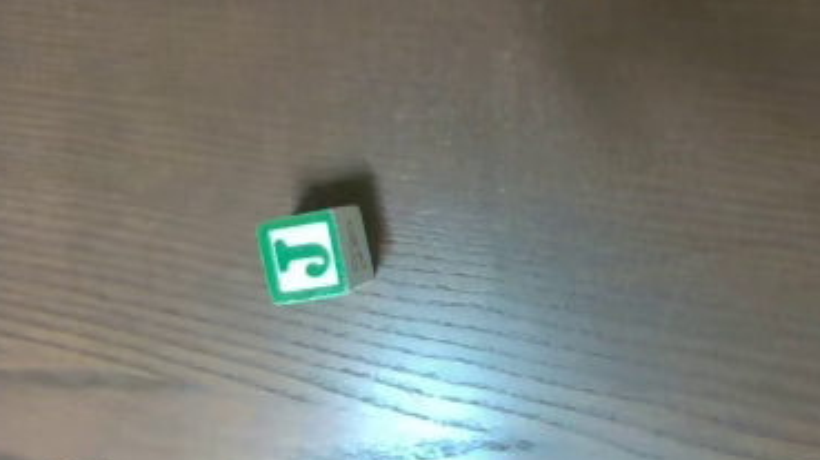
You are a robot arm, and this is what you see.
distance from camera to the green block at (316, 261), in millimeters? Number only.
247

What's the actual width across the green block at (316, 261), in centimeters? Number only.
3.8

